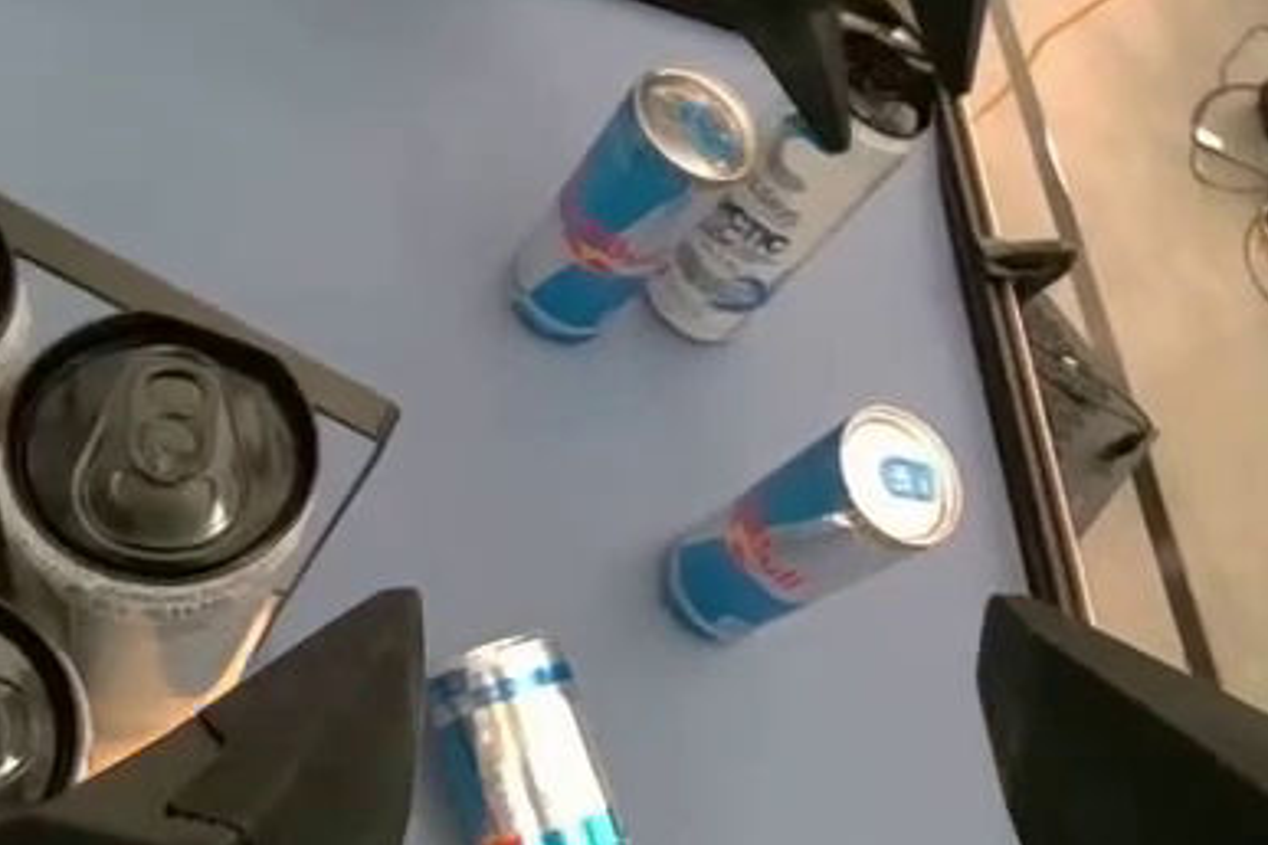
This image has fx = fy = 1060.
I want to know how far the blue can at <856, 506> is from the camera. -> 35.2 cm or so.
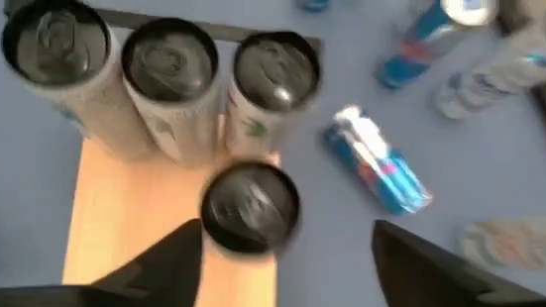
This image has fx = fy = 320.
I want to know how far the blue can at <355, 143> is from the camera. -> 35.1 cm or so.
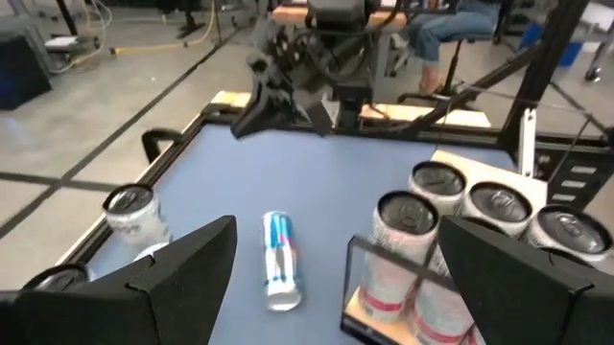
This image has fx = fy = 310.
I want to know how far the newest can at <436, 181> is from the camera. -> 30.7 cm or so.
